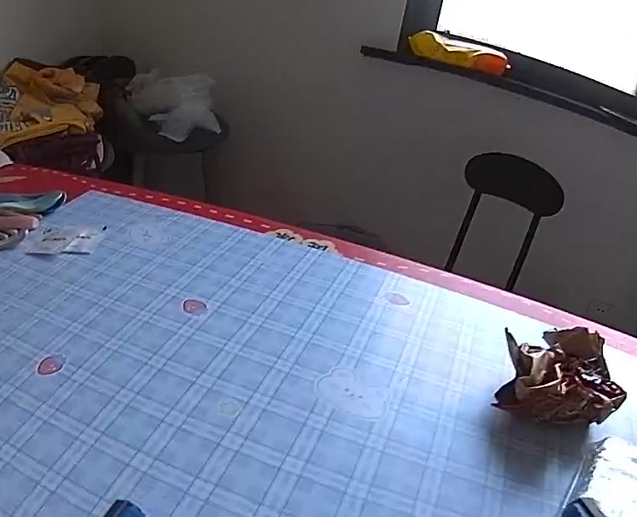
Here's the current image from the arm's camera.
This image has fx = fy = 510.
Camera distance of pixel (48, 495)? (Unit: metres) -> Approximately 0.298 metres.
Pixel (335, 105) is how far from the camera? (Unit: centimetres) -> Estimated at 131.7 centimetres.
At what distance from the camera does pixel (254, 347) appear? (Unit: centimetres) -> Pixel (254, 347) sits about 47.0 centimetres away.
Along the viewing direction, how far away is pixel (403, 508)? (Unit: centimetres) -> I'd estimate 33.2 centimetres.
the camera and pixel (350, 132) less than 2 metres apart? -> yes
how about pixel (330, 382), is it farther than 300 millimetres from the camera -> yes
